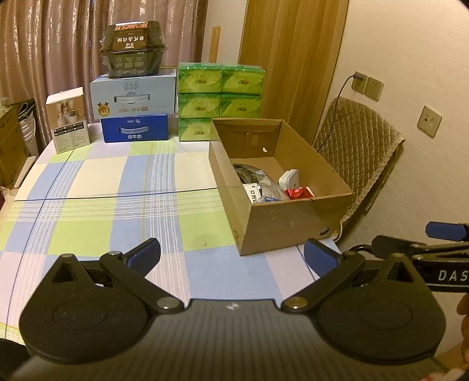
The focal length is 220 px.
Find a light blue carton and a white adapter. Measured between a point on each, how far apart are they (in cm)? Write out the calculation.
Light blue carton: pixel (133, 98), depth: about 58.0 cm
White adapter: pixel (289, 179), depth: about 50.3 cm
Difference across the image: about 50.3 cm
Depth difference = 58.0 - 50.3 = 7.7 cm
Straight-line distance = sqrt(difference across the image^2 + depth difference^2) = sqrt(50.3^2 + 7.7^2) = 50.9 cm
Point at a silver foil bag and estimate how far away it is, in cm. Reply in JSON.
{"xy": [252, 173], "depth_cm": 49.3}
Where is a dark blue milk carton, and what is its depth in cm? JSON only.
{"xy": [135, 129], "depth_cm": 64.5}
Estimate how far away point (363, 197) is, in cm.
76.1
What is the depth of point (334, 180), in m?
0.425
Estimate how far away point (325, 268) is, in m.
0.102
